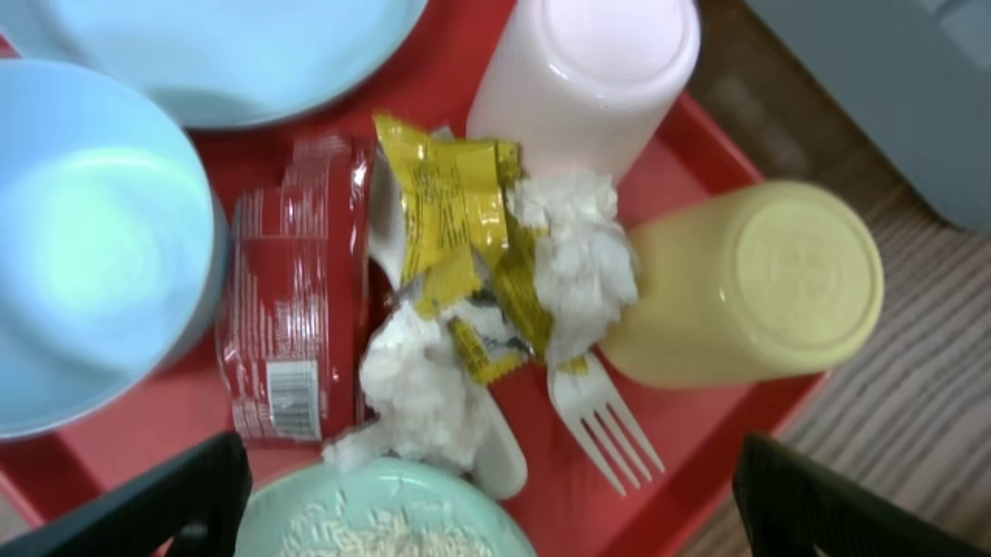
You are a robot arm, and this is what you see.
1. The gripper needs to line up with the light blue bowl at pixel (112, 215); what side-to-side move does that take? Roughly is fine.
Left 0.15 m
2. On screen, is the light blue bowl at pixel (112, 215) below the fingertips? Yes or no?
No
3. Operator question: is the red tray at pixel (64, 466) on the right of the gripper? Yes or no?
No
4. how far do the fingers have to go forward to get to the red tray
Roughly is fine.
0.06 m
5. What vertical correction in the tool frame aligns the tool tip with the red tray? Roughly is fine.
Down 0.07 m
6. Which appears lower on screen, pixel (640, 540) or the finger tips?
Pixel (640, 540)
